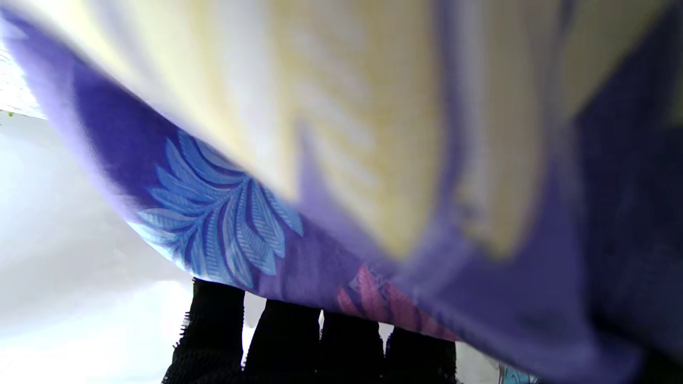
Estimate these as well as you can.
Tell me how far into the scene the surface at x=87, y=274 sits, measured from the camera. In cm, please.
The distance between the lens and the surface at x=87, y=274 is 48.1 centimeters.

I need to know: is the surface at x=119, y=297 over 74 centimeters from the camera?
No

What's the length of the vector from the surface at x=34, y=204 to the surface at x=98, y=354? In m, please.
Going straight from the surface at x=34, y=204 to the surface at x=98, y=354 covers 0.271 meters.

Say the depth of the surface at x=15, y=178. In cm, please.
The camera sees the surface at x=15, y=178 at a depth of 44.8 centimeters.

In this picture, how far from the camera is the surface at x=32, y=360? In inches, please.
In camera coordinates, the surface at x=32, y=360 has a depth of 17.5 inches.

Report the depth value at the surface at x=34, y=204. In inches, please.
Relative to the camera, the surface at x=34, y=204 sits at a depth of 18.1 inches.

